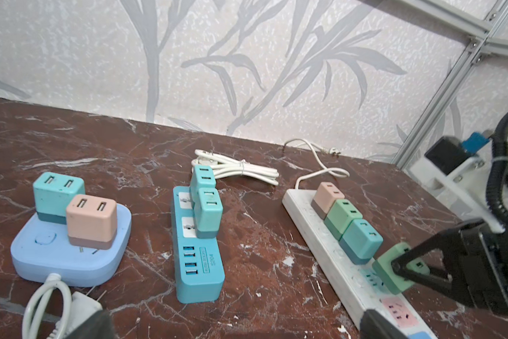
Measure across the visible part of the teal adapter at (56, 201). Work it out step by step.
Real span ≈ 5.0 cm
Opposite edges: (53, 222), (61, 174)
Apparent span = √((61 - 53)² + (222 - 174)²) = 49 px
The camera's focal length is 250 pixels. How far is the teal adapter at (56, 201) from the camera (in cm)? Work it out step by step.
Distance from the camera = focal length × real span / apparent span = 250 × 5.0 / 49 = 25.5 cm
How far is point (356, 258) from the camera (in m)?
0.349
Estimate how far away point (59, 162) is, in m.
0.397
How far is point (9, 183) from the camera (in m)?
0.341
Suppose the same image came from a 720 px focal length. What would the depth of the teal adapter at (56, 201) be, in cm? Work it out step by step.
Distance from the camera = focal length × real span / apparent span = 720 × 5.0 / 49 = 73.5 cm
